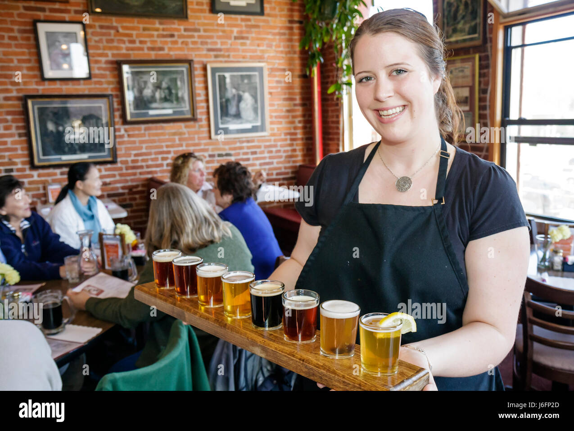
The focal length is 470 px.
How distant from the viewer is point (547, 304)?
10.2 feet

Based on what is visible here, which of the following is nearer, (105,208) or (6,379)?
(6,379)

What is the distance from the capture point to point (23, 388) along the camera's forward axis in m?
1.26

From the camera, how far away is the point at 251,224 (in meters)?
3.33

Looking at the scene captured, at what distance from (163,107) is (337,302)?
505 centimetres

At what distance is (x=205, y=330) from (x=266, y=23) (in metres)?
5.67

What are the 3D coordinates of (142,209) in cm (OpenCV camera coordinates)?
(-176, -7, 566)

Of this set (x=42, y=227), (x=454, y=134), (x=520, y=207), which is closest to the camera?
(x=520, y=207)

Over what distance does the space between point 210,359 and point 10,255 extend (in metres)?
1.49

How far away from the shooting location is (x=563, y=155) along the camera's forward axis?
3997mm

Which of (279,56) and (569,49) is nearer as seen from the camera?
(569,49)

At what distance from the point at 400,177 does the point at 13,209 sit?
109 inches

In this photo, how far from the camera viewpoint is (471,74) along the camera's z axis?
445 centimetres

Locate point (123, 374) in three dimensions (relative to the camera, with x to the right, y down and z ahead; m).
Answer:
(-0.46, 0.45, 1.32)

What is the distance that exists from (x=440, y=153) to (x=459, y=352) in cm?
52

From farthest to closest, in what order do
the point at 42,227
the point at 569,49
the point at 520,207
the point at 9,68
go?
the point at 9,68, the point at 569,49, the point at 42,227, the point at 520,207

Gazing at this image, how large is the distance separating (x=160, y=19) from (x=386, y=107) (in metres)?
5.06

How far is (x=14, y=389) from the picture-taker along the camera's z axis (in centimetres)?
123

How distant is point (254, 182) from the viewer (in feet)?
19.3

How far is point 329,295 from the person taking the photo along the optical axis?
132cm

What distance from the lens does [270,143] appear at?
637 centimetres

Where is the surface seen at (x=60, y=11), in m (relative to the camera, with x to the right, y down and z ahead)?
(-2.41, -2.17, 4.98)

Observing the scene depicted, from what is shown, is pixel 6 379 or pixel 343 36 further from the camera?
pixel 343 36
